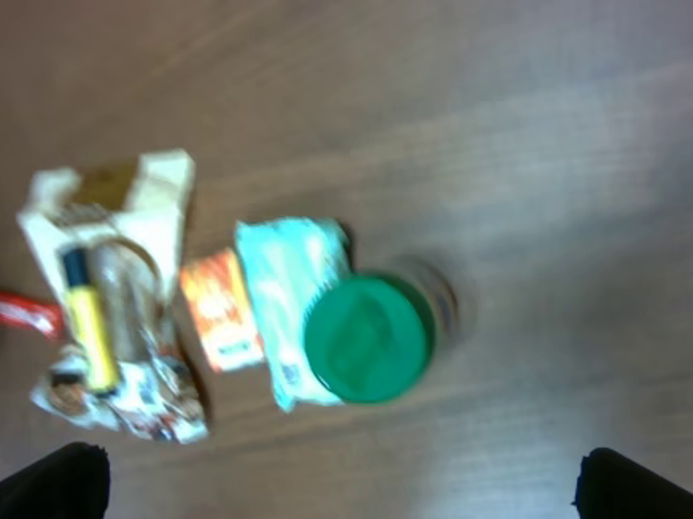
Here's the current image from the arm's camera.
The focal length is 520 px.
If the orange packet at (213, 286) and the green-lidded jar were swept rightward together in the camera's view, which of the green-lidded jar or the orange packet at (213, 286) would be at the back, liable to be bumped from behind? The orange packet
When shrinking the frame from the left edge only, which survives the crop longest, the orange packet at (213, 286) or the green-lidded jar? The green-lidded jar
